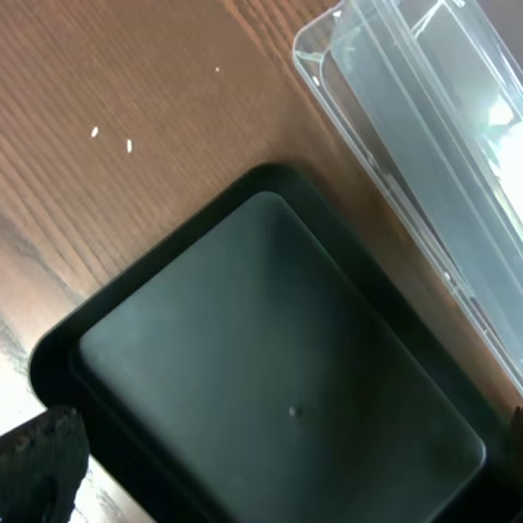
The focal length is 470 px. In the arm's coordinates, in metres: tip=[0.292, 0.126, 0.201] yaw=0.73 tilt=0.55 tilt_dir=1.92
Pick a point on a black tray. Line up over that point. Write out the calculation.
Black tray: at (269, 391)
Spot straight below the gripper: (220, 333)
Error right in the image ≈ 0.033 m
Error up in the image ≈ -0.037 m
Image right, in the arm's axes = (cos(yaw), sin(yaw)) = (cos(0.73), sin(0.73)) = (0.745, 0.667)
Image up, in the arm's axes = (-sin(yaw), cos(yaw)) = (-0.667, 0.745)
Move = error right * image right + error up * image up = 0.033 * (0.745, 0.667) + (-0.037) * (-0.667, 0.745) = (0.049, -0.006) m
New position = tip + move = (0.292, 0.126) + (0.049, -0.006) = (0.341, 0.120) m
Distance to move = sqrt(0.049^2 + (-0.006)^2) = 0.049 m
Lined up already (within 0.02 m)? 0.049 >= 0.02, so no
